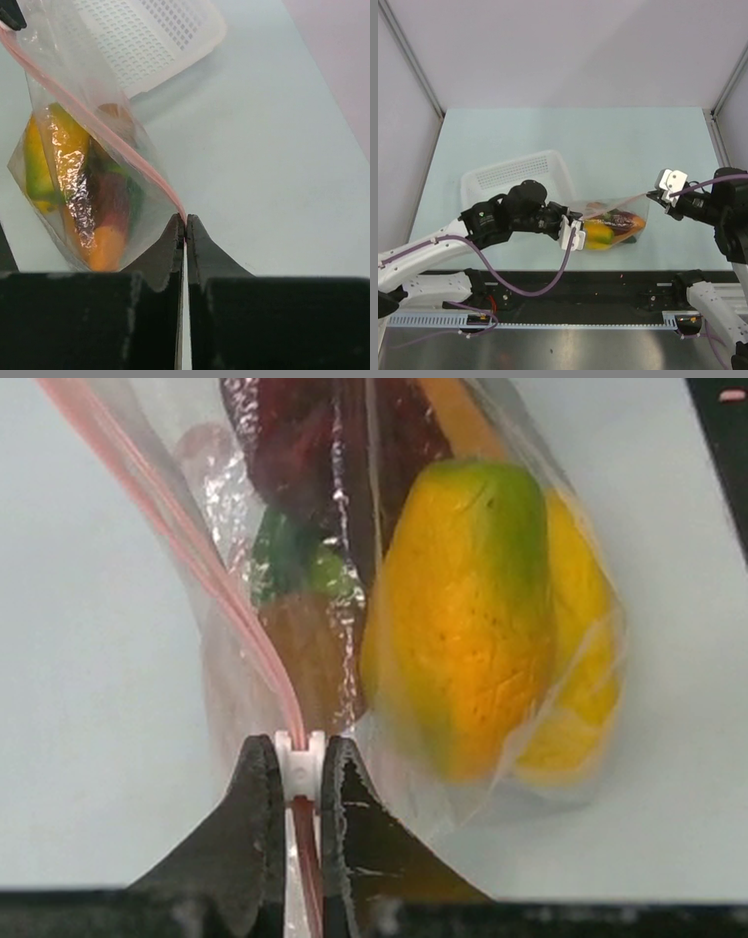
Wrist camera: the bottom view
(1) distance from camera to pixel (703, 882)? Report lengths in mm. Return JSON.
Solution: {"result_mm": 331}
(2) Depth estimate for the yellow-orange fruit at (470, 610), please. Report lengths in mm. Return JSON.
Solution: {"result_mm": 231}
(3) How far are the yellow-orange fruit at (470, 610) and pixel (216, 845) from each other? Report lengths in mm. Return JSON.
Solution: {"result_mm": 152}
(4) Is the separation between pixel (184, 802) and the camera under 210 mm? Return JSON.
Solution: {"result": false}
(5) Where along the depth axis is pixel (671, 406), counting from the camera? Report lengths in mm. Return JSON.
Solution: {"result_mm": 352}
(6) Figure out whether pixel (321, 789) or pixel (470, 510) is nearer the camera. Return JSON.
Solution: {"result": "pixel (321, 789)"}
